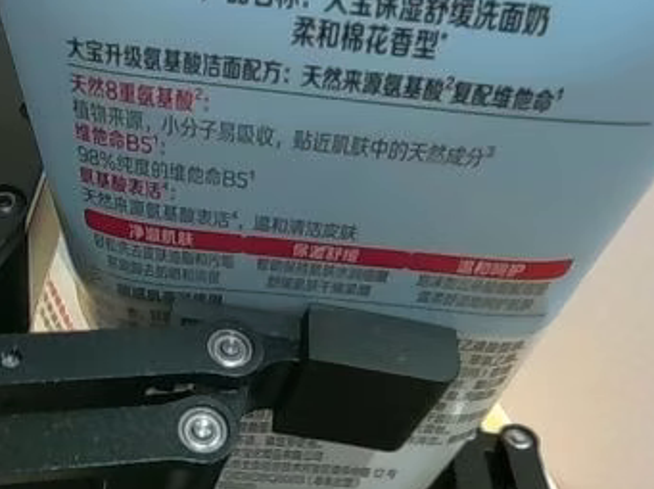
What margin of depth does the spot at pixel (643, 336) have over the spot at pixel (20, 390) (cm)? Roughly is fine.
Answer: 27 centimeters
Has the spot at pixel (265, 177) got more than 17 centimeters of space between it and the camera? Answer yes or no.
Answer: no
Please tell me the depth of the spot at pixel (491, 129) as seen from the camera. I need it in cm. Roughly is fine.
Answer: 7 centimeters
